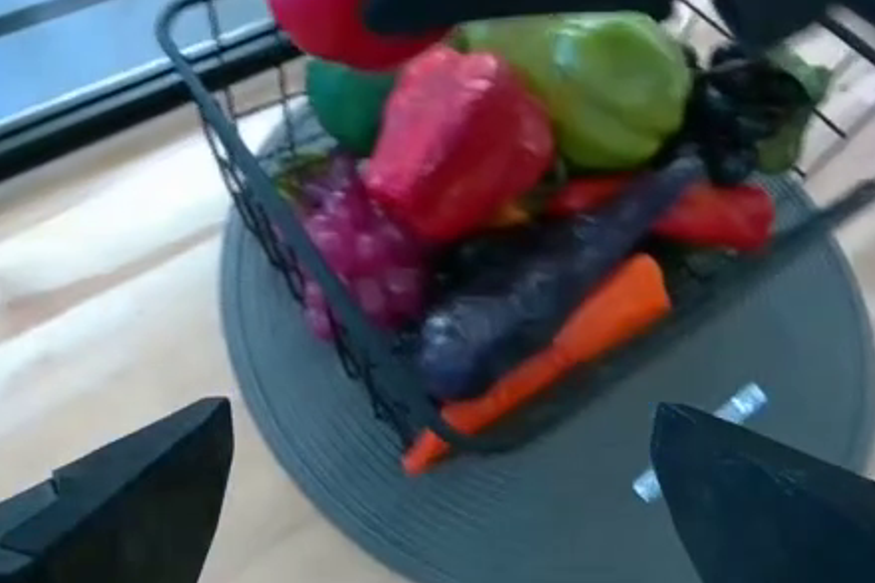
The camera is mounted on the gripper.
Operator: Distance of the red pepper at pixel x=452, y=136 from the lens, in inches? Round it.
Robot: 10 in
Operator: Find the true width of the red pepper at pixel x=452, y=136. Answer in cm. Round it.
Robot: 7 cm
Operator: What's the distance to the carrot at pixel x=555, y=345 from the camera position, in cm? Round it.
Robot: 27 cm
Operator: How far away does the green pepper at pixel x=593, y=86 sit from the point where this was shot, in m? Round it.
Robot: 0.26 m
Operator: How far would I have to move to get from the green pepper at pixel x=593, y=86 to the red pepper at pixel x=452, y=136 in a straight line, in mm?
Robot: 69 mm
